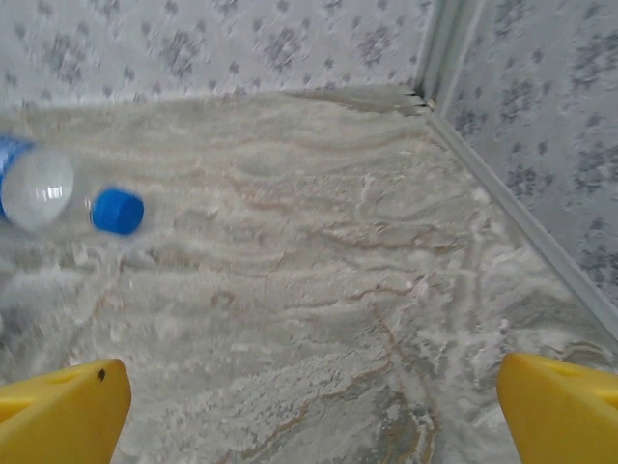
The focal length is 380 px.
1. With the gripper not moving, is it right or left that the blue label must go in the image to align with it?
Right
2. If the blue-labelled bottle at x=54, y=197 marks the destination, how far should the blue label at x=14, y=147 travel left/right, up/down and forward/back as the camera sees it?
Right 2.7 centimetres; down 3.3 centimetres; back 0.1 centimetres
